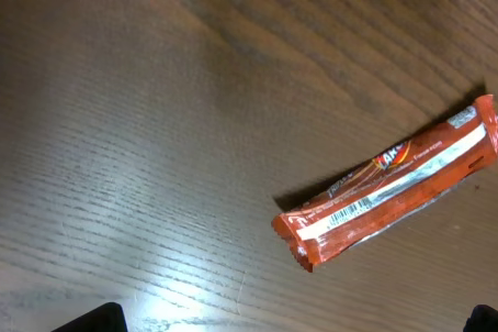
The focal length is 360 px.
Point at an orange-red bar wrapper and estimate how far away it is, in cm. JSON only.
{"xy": [402, 180], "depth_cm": 24.4}
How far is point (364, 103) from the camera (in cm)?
24.4
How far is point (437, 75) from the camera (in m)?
0.248
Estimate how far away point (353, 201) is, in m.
0.239
